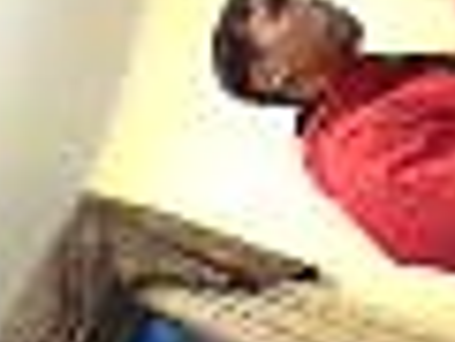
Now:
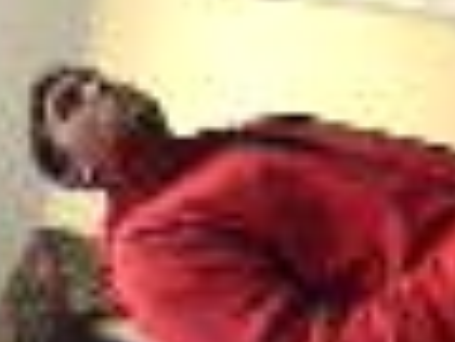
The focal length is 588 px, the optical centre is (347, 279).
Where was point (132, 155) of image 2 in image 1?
[328, 81]
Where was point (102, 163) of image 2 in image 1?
[296, 73]
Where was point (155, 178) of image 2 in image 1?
[355, 103]
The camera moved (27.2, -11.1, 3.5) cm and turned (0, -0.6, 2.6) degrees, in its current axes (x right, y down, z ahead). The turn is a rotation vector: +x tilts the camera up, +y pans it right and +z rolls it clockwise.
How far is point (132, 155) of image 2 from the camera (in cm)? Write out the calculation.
Match in image 1: (328, 81)
Lens distortion: too large to triangulate
Estimated depth ≈ 79.8 cm
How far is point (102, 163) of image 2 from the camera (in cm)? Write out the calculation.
Match in image 1: (296, 73)
Lens distortion: too large to triangulate
Estimated depth ≈ 80.2 cm
